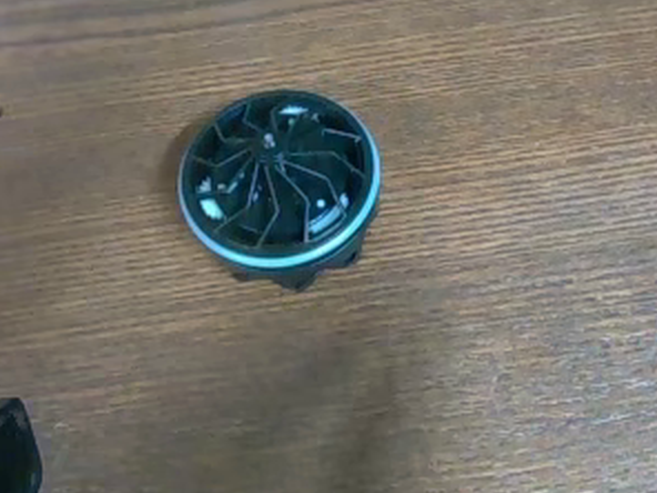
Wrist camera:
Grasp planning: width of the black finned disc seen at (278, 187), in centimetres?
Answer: 5.1 centimetres.
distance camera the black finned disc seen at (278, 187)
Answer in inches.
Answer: 7.3 inches.
